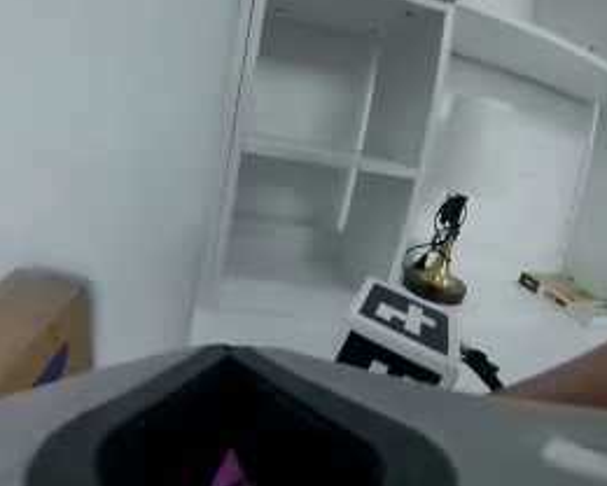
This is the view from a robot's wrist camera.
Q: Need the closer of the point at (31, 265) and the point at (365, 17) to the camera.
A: The point at (365, 17).
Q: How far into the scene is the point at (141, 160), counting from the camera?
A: 63.1cm.
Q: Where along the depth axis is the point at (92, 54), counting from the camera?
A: 53.1cm.
